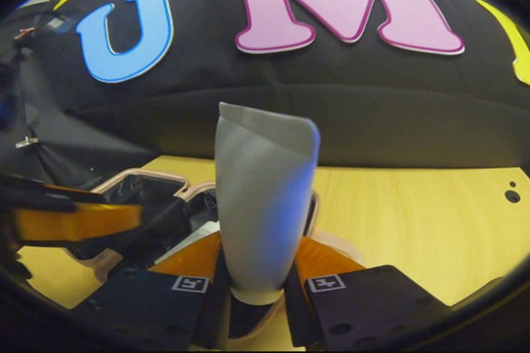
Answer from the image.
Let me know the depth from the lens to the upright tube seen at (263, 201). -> about 0.069 m
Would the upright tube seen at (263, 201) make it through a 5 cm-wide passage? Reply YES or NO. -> YES
